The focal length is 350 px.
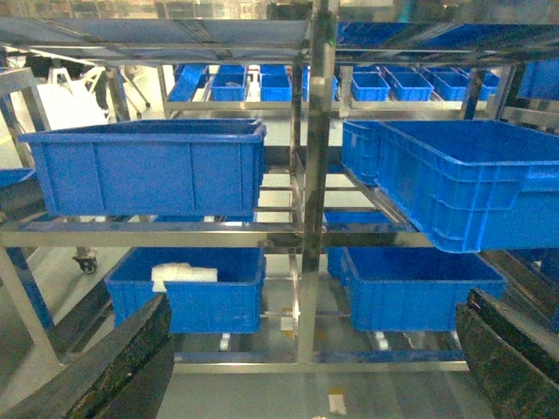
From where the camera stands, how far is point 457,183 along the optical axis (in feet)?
1.851

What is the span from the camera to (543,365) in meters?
0.072

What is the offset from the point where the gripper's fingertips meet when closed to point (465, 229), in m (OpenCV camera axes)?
(0.291, -0.005, 0.496)

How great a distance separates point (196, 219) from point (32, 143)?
35.9cm

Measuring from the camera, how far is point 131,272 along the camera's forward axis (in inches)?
42.02

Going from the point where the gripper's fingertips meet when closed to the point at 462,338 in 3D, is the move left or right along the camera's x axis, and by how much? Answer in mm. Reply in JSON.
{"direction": "right", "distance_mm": 42}

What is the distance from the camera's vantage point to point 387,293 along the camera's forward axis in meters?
0.975

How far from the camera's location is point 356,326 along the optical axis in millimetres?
1027

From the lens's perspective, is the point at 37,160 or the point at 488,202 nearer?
the point at 488,202

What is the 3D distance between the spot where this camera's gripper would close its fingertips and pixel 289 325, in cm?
112.9

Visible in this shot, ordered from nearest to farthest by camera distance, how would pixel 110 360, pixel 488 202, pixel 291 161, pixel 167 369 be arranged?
pixel 110 360, pixel 167 369, pixel 488 202, pixel 291 161

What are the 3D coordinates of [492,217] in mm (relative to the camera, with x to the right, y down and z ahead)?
(341, -1, 590)

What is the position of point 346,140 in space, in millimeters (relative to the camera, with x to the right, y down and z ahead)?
(208, -283, 1274)

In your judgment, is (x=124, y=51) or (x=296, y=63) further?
(x=296, y=63)

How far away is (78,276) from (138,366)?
72.11 inches

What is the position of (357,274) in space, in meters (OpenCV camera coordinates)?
(0.197, 0.160, 1.010)

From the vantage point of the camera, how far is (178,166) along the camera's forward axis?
2.337 ft

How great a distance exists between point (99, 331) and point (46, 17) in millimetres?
888

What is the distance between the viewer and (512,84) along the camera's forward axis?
3.987 ft

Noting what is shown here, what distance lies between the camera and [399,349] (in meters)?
1.014

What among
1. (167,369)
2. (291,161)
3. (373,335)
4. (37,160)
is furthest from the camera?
(291,161)

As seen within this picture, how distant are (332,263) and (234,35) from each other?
34.63 inches

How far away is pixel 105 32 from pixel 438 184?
656 millimetres

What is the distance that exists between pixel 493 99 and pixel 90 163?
1.301 meters

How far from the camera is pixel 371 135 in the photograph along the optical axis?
0.984 metres

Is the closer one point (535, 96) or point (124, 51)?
point (124, 51)

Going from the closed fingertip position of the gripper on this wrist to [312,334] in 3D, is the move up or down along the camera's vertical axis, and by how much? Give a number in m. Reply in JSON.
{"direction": "down", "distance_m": 0.262}
